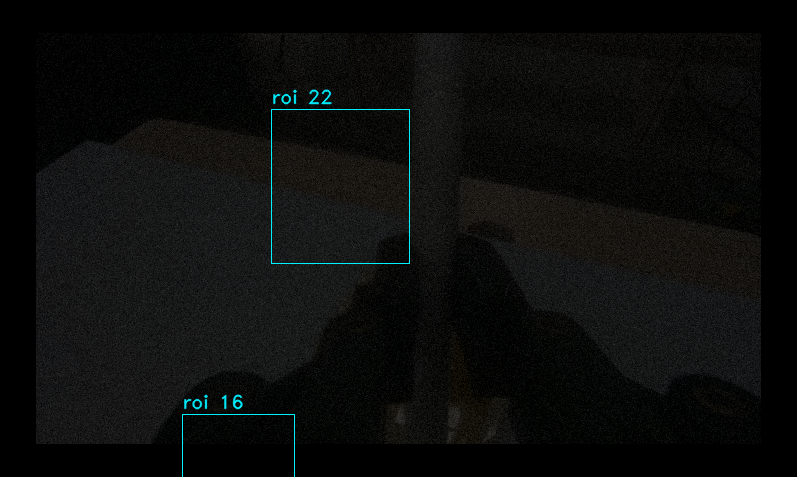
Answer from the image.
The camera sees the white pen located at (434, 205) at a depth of 9 cm.
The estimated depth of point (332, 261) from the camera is 34 cm.
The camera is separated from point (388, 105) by 168 cm.
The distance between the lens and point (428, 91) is 9 cm.
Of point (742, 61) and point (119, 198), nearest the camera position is point (119, 198).
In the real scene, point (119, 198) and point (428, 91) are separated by 46 cm, point to point.
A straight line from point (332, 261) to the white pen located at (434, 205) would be 26 cm long.
